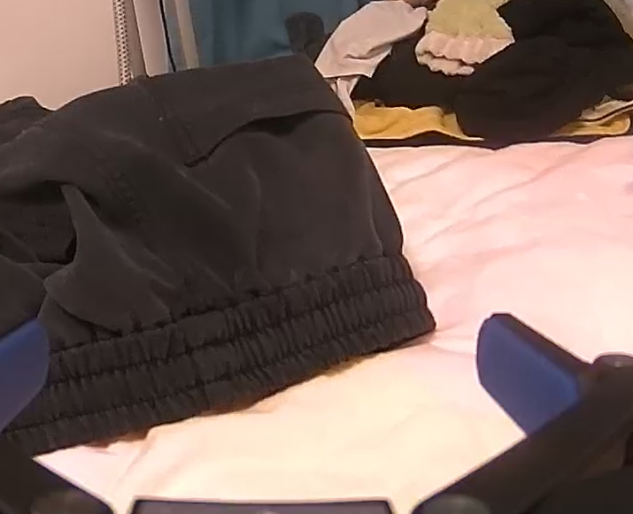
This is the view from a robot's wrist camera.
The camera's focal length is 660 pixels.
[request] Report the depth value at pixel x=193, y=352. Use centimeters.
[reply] 31.6 centimeters
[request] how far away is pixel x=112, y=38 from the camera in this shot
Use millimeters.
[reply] 1562 millimeters
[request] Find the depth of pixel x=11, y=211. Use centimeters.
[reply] 34.2 centimeters
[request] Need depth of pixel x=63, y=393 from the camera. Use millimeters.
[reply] 300 millimeters
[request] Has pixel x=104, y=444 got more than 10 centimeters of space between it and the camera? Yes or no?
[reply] yes
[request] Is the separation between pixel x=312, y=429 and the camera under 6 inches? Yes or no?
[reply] no
